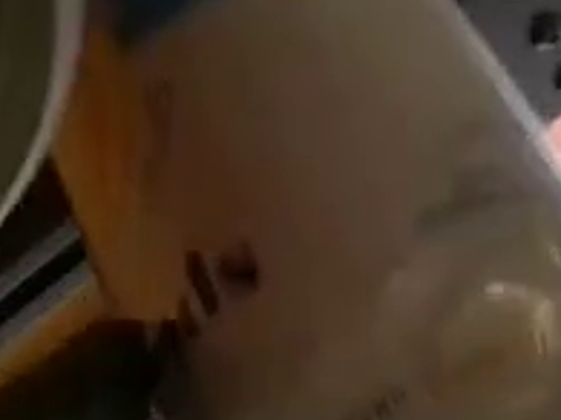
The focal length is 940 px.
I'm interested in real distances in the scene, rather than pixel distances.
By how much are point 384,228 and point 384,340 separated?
0.040 feet

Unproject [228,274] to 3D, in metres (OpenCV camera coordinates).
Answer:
(-0.006, 0.007, 0.106)

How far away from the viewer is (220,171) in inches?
4.35

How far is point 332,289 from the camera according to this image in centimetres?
10.1

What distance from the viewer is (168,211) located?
113mm

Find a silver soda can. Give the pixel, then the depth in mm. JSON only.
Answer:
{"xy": [378, 300], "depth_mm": 99}

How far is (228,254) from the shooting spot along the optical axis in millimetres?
107

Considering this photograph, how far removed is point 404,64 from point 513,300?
0.033 metres

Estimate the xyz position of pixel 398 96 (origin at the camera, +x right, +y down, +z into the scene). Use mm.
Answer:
(14, -13, 110)

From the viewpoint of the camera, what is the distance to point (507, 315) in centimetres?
9.7

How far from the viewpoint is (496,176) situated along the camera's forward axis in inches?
4.12

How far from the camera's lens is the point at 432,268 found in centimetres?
9.9

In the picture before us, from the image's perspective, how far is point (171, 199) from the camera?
0.370ft

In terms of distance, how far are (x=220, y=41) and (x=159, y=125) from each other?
1.3 centimetres

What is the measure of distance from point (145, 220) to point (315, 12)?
33 mm
